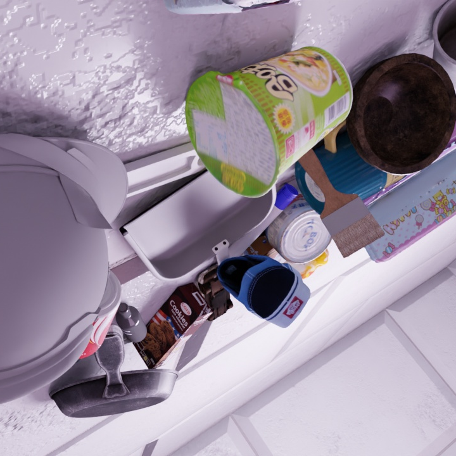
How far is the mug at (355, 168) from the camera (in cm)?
67.5
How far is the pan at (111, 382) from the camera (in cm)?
77.3
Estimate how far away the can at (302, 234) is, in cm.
76.5
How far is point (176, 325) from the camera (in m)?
0.814
